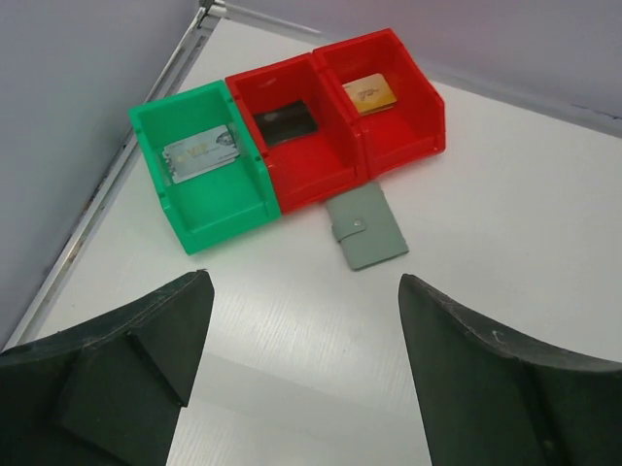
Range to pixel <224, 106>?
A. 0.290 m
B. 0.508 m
B
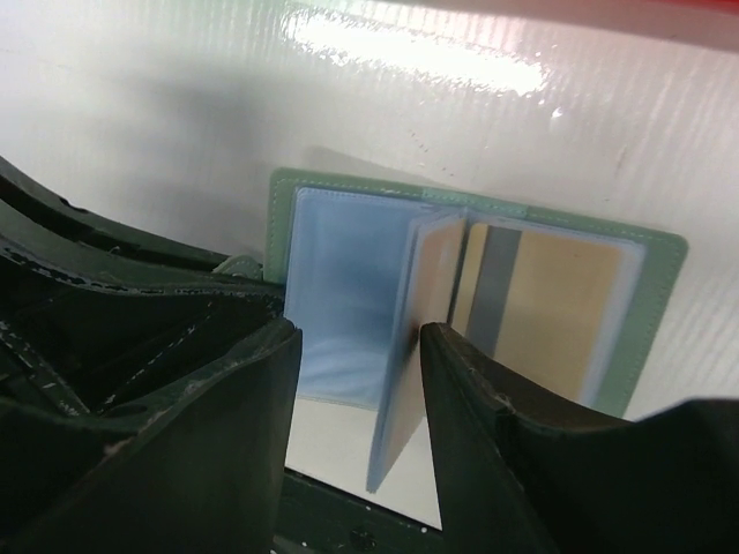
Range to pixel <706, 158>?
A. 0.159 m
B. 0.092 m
A
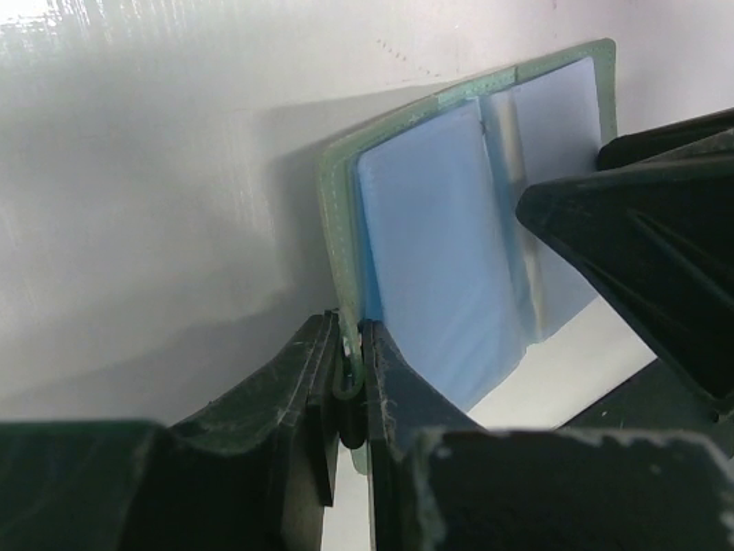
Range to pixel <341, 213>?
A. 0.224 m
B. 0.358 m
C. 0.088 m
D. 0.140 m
D
